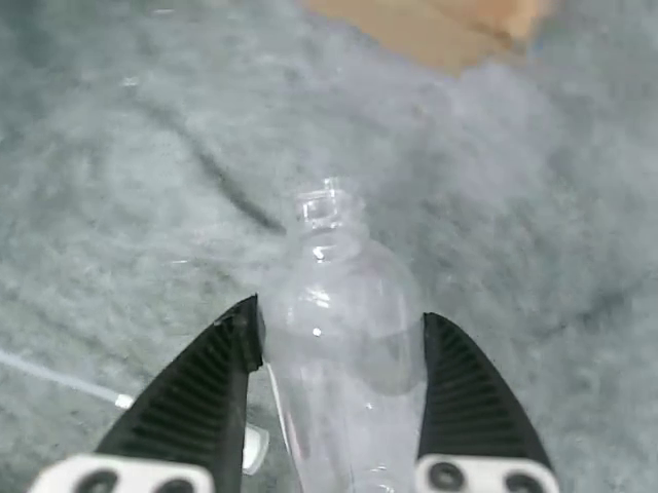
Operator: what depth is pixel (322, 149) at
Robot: approximately 7 inches
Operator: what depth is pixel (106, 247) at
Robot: approximately 7 inches
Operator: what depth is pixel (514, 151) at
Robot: approximately 6 inches
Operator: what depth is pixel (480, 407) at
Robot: approximately 4 inches
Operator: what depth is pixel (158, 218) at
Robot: approximately 7 inches
